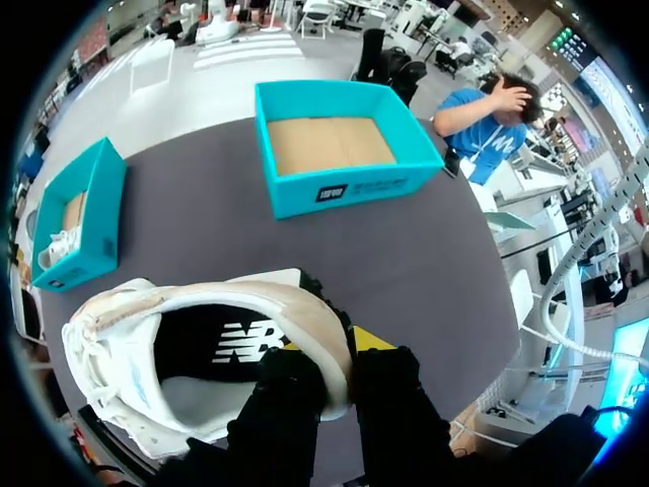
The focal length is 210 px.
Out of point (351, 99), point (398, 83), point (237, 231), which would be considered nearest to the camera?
point (237, 231)

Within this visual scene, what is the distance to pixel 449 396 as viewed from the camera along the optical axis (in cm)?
40.5

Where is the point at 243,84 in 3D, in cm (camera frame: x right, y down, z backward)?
(-56.0, -96.5, -88.0)

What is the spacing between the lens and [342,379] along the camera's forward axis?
0.258ft

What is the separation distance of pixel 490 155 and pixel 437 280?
32.65 inches

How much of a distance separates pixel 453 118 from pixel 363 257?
64.9cm

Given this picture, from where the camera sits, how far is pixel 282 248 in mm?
407

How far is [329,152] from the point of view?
0.500 metres

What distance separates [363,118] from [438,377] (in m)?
0.764

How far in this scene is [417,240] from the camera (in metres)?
0.502

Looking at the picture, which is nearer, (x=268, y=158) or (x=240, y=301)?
(x=240, y=301)

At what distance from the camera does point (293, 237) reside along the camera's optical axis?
419 mm

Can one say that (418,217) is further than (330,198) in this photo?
Yes

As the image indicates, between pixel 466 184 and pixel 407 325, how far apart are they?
21.63 inches

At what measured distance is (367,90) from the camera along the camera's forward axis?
468 mm

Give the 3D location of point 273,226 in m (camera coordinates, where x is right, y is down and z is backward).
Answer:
(-0.133, -0.045, -0.414)

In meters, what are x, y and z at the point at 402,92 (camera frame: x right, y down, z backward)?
(0.399, -0.999, -1.053)

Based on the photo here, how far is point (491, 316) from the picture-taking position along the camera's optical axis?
1.681 feet

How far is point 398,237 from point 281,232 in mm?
263

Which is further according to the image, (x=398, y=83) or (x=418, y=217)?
(x=398, y=83)

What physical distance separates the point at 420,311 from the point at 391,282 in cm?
10.0

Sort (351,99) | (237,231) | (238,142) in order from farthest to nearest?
1. (351,99)
2. (238,142)
3. (237,231)

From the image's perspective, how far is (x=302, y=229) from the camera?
1.410 ft
